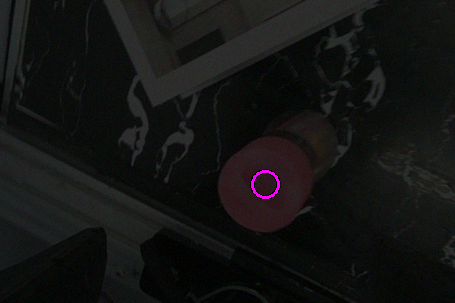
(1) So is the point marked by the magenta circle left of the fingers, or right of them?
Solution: right
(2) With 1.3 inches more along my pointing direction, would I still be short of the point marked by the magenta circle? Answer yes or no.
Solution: yes
